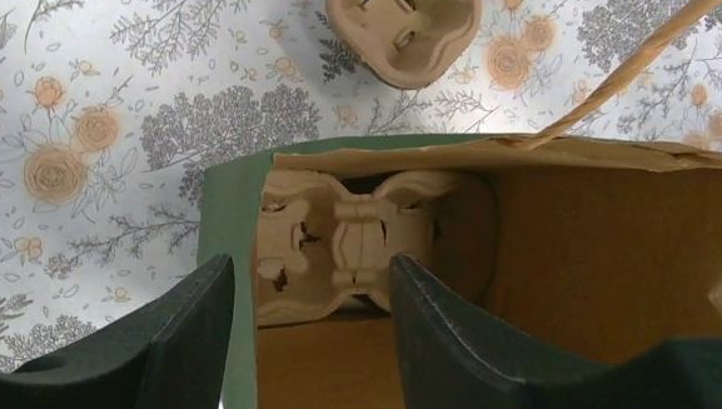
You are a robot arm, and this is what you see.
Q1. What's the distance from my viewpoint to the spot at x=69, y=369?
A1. 7cm

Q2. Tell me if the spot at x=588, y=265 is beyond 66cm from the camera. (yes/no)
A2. no

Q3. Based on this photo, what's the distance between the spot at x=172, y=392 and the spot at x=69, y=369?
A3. 2cm

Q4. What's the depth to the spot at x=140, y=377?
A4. 7cm

